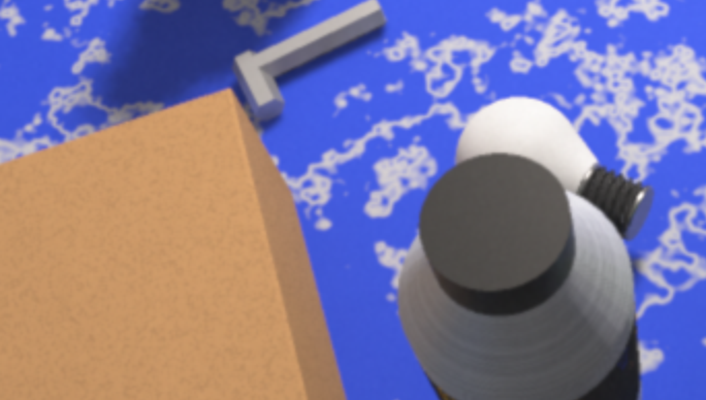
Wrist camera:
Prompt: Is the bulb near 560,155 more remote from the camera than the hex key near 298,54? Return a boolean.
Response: false

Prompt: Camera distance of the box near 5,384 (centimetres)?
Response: 30.0 cm

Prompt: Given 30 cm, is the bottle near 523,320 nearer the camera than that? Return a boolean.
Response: true

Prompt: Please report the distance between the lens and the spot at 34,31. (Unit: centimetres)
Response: 42.9 cm

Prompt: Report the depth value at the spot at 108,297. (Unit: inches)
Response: 12.0 in

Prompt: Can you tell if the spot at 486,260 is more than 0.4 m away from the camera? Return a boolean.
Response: false

